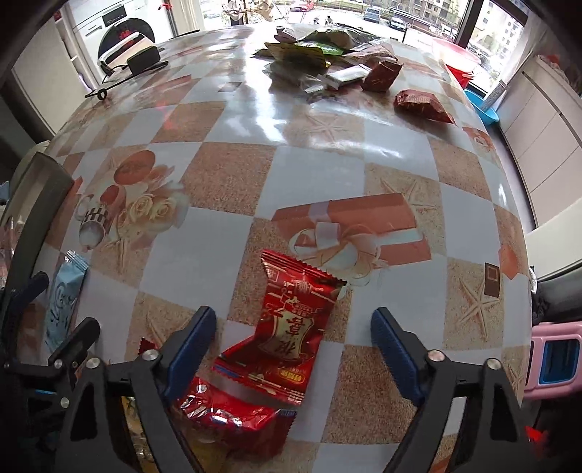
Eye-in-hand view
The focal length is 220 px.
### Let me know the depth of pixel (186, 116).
175 millimeters

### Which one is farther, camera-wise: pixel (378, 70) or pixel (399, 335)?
pixel (378, 70)

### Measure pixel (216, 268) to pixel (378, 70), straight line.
250 millimeters

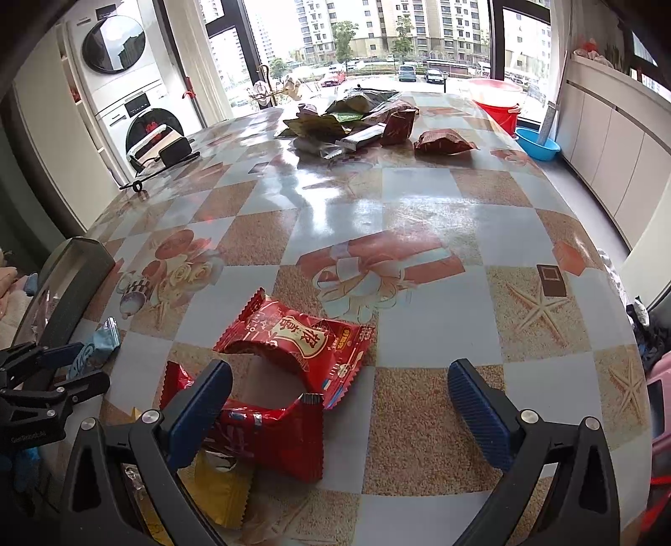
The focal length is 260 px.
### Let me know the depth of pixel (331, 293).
149 millimeters

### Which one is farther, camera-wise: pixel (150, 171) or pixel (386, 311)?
pixel (150, 171)

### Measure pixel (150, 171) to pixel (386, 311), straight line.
596 millimeters

